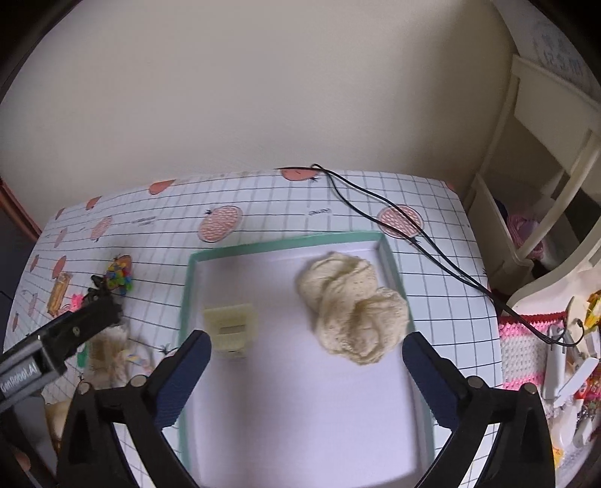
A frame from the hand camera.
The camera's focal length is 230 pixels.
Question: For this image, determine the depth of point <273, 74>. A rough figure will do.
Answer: around 27cm

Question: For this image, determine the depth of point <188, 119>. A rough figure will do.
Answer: around 32cm

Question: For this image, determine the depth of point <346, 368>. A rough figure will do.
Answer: around 20cm

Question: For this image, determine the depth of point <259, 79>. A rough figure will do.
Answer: around 27cm

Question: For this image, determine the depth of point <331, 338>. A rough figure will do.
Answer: around 21cm

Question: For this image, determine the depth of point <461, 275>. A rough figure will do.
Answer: around 25cm

